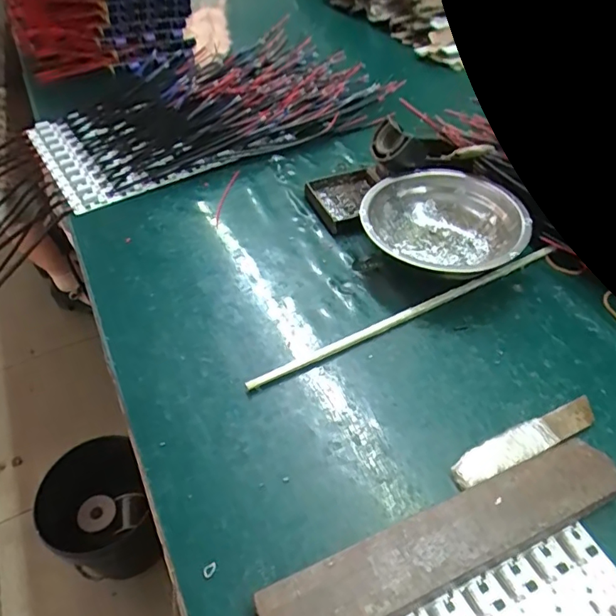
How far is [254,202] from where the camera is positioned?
1.550ft

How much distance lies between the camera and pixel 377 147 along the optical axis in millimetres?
441

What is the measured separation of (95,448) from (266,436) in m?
0.65

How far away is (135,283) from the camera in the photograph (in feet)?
1.32

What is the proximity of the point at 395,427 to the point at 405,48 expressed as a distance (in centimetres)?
60.2

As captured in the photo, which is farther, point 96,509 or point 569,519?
point 96,509

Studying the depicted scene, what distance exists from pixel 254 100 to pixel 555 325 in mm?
371

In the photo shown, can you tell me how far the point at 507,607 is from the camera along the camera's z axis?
24.4 centimetres

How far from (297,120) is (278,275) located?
0.23m

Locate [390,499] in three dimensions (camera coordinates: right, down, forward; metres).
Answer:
(0.046, 0.107, 0.282)

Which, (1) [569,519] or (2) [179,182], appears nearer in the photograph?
(1) [569,519]

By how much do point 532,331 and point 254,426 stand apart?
20.8 cm

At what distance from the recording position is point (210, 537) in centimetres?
26.9

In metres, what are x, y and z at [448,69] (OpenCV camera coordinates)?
(0.190, -0.322, 0.678)

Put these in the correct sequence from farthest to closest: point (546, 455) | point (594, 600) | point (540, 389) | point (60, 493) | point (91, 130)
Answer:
point (60, 493), point (91, 130), point (540, 389), point (546, 455), point (594, 600)

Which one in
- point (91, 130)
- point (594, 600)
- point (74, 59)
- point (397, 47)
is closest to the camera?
point (594, 600)

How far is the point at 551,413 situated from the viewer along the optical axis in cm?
31.2

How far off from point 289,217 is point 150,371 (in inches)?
7.61

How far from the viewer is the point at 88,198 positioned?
1.559 feet

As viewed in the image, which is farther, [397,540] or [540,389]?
[540,389]

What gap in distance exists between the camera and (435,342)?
1.170 ft

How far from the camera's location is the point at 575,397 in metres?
0.32

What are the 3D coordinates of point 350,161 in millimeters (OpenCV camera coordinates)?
(44, -152, 520)
